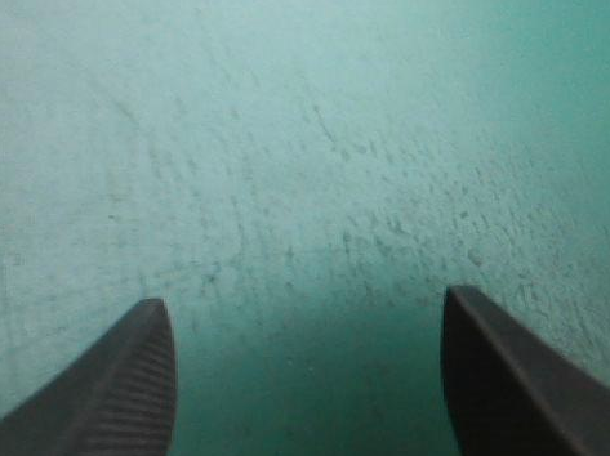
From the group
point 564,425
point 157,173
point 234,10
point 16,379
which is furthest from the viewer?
point 234,10

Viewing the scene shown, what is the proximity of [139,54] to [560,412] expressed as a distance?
28.2 centimetres

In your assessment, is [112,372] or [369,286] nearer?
[112,372]

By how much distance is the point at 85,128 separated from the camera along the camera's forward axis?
0.284m

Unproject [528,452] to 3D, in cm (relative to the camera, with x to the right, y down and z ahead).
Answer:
(2.8, 2.8, 8.4)

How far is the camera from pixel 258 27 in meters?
0.359

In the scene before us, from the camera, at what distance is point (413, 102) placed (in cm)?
39.3

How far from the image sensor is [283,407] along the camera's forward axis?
0.905 feet

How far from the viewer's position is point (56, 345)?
243 mm

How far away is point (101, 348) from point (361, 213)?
250 millimetres

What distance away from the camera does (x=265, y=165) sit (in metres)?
0.322

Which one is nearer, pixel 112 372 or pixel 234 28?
pixel 112 372

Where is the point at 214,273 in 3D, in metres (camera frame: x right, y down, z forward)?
(-0.040, 0.020, 0.286)

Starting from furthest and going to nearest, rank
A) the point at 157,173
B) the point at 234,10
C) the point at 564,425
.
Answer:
the point at 234,10 → the point at 157,173 → the point at 564,425

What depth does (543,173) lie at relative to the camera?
0.418 metres

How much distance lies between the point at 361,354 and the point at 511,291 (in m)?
0.109

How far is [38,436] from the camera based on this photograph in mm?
77

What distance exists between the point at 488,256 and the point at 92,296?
0.217m

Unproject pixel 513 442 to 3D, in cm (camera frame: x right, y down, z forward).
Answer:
(2.8, 2.9, 9.0)

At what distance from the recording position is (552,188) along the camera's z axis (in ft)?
1.356

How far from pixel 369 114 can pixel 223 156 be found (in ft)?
0.339

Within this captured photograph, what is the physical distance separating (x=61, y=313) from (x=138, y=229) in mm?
47

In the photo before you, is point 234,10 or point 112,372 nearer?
point 112,372
